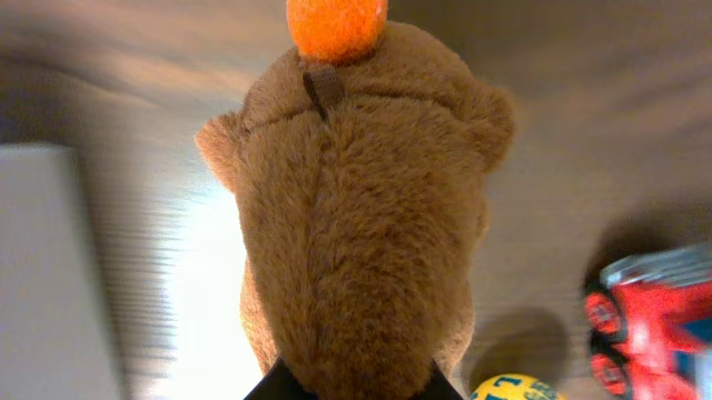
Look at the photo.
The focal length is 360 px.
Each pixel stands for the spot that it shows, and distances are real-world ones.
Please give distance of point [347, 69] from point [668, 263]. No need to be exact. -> Approximately 204 mm
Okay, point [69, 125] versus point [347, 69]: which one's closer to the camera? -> Point [347, 69]
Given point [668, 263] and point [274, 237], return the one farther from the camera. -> Point [668, 263]
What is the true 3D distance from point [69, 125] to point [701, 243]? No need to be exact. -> Approximately 367 mm
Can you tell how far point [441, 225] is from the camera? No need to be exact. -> Approximately 71 mm
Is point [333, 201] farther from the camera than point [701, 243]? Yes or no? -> No
